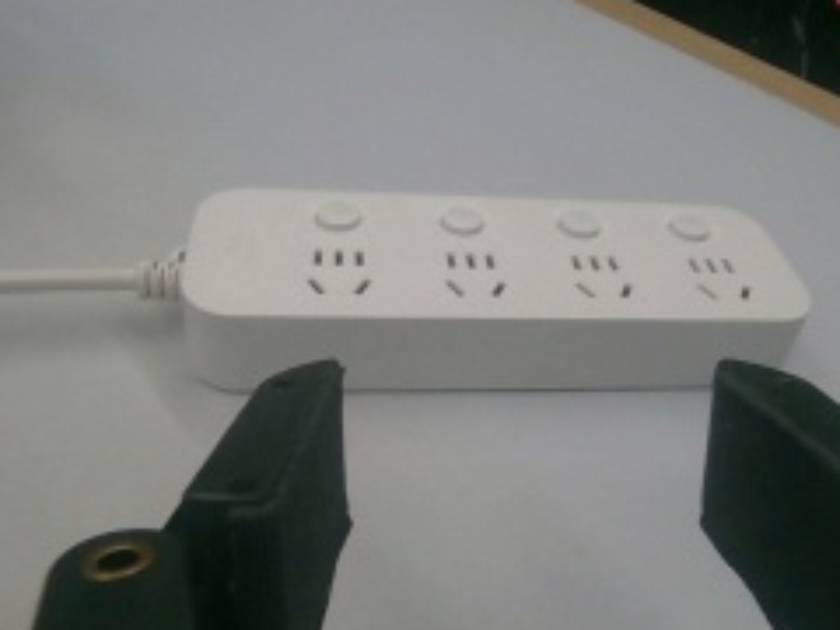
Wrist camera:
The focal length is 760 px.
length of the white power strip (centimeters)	19.4
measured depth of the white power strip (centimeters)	22.7
